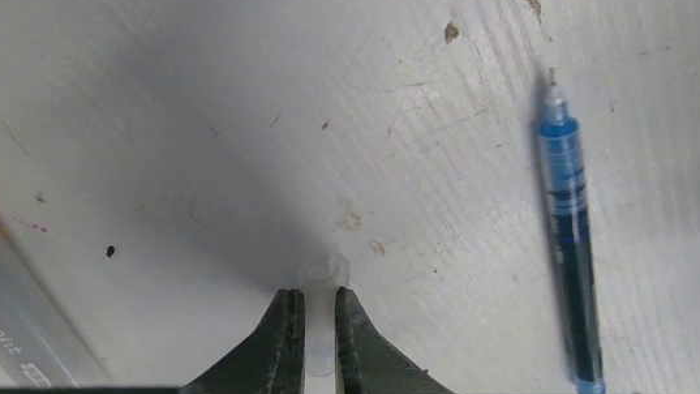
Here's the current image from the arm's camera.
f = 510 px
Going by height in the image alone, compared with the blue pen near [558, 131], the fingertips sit lower.
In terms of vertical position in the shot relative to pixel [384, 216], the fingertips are further down.
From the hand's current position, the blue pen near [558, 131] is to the right.
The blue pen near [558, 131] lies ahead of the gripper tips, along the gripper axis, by 1.7 cm.
